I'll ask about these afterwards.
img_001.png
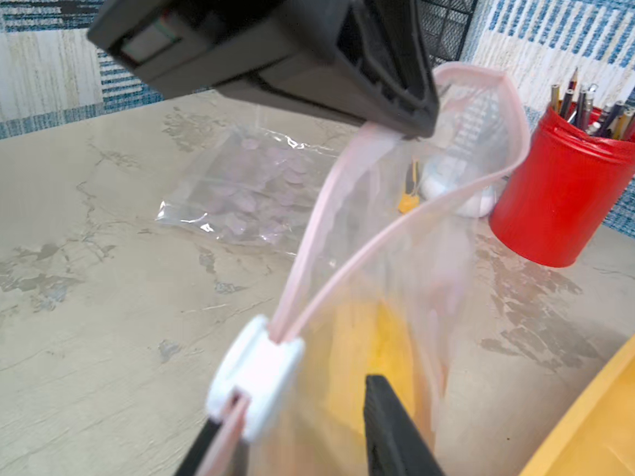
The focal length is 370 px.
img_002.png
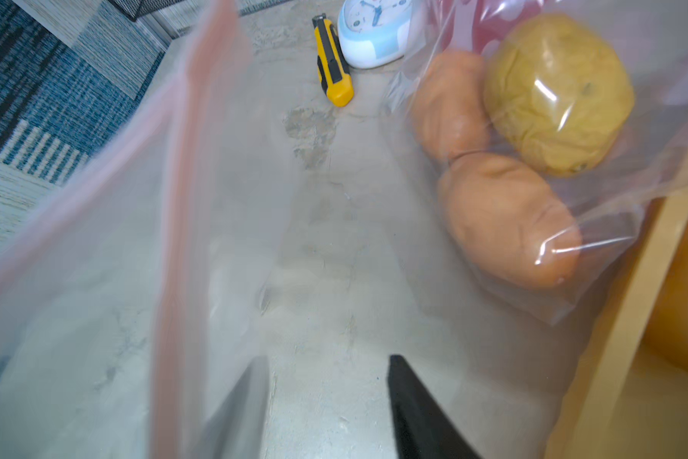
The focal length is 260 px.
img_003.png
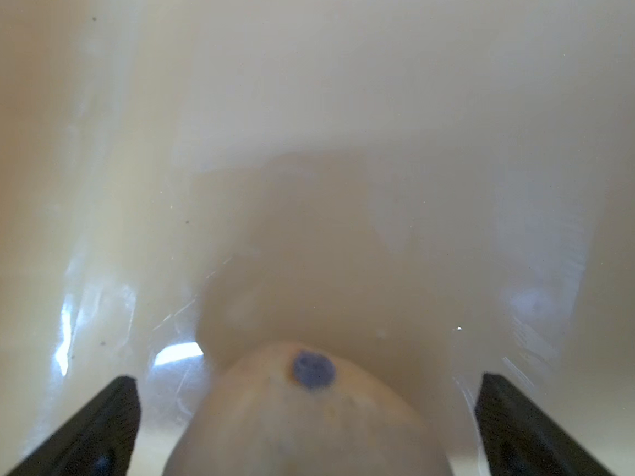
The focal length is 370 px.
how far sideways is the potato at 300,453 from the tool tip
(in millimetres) 2 to the left
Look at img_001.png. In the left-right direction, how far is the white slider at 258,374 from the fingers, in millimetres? 12 to the left
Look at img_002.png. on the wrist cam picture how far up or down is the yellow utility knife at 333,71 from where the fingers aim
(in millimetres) 106 up
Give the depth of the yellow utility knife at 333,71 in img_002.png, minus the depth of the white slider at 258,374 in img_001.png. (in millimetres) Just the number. 217
